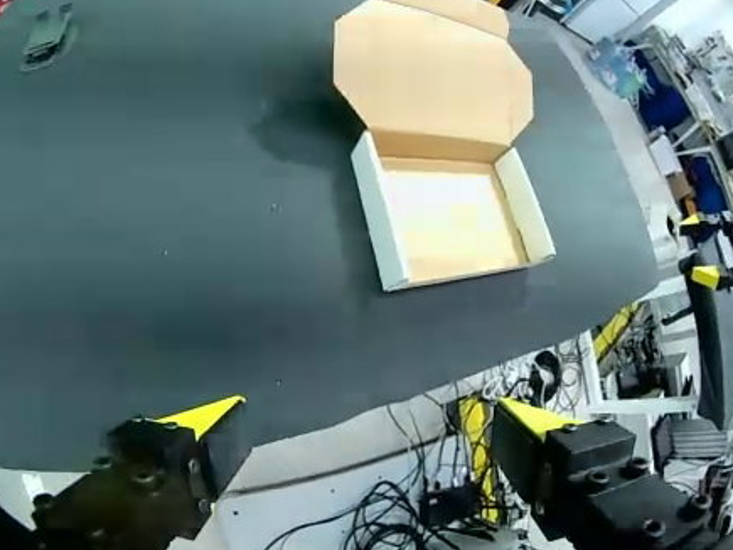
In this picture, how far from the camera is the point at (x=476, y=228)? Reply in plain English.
The distance between the lens and the point at (x=476, y=228) is 0.370 meters.
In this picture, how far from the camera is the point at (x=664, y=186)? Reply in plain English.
The distance between the lens and the point at (x=664, y=186) is 2.696 meters.
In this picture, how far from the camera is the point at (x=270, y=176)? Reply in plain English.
The distance between the lens and the point at (x=270, y=176) is 0.300 meters.
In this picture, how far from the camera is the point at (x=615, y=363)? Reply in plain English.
The distance between the lens and the point at (x=615, y=363) is 1.492 meters.
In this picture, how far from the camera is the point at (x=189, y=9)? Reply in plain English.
The distance between the lens and the point at (x=189, y=9) is 0.313 meters.
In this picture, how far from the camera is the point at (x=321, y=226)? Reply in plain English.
The distance between the lens and the point at (x=321, y=226) is 0.306 meters.
